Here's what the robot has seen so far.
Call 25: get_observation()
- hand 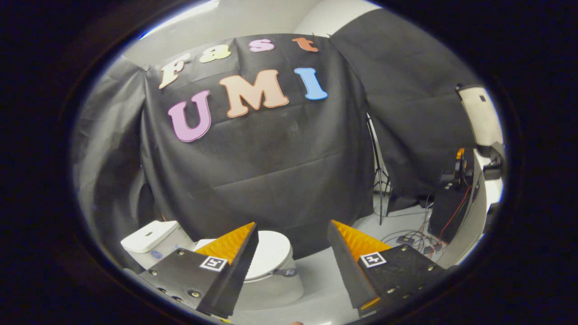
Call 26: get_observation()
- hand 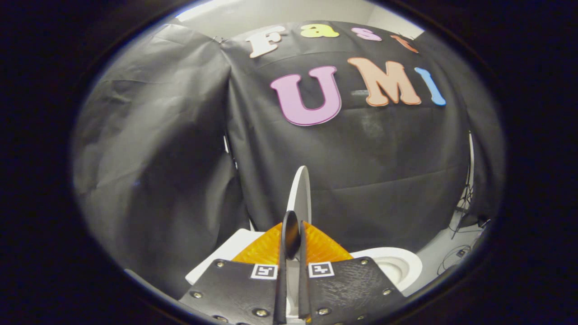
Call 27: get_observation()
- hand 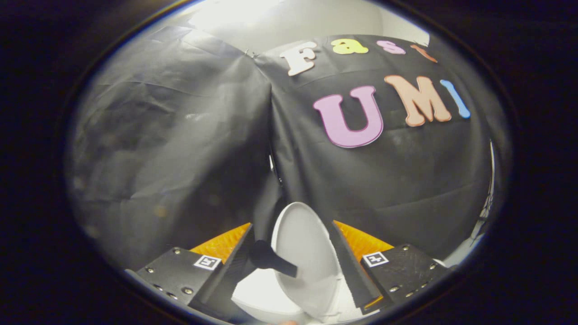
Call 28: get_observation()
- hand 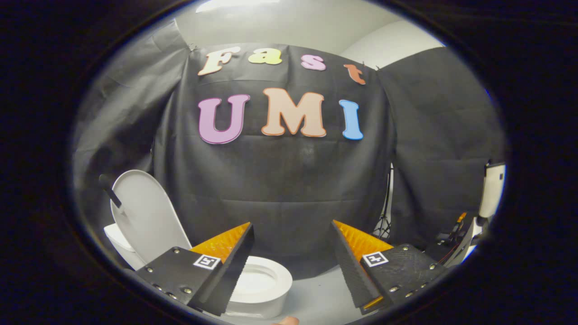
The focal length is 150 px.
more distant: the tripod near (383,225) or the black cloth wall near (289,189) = the tripod
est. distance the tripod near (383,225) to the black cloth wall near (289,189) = 0.846 m
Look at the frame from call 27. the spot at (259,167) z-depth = 0.529 m
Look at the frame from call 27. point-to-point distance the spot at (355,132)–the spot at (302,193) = 0.402 m
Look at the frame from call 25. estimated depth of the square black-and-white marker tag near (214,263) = 0.059 m
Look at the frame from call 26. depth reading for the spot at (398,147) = 0.546 m
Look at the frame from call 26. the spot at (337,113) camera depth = 0.593 m
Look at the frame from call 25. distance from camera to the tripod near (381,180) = 1.020 m
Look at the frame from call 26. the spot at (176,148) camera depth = 0.307 m
